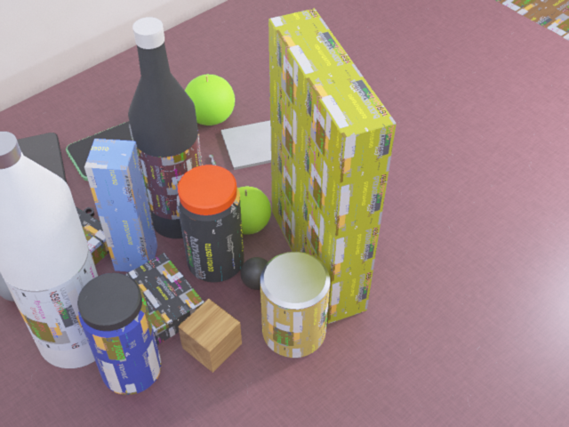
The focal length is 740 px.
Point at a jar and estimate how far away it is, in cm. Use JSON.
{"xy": [211, 222], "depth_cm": 82.2}
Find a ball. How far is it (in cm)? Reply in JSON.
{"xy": [252, 272], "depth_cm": 88.1}
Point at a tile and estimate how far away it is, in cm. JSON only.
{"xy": [248, 144], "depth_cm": 106.4}
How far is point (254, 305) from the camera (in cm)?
89.4
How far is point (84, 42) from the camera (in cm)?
134.5
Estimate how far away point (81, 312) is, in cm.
71.6
